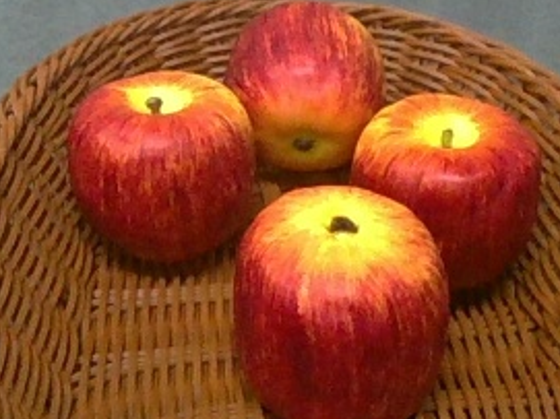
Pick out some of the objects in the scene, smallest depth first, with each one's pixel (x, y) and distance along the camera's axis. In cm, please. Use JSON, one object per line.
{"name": "red apple", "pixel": [468, 168], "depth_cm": 27.9}
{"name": "red apple", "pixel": [162, 166], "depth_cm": 28.4}
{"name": "red apple", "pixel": [308, 75], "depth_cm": 33.4}

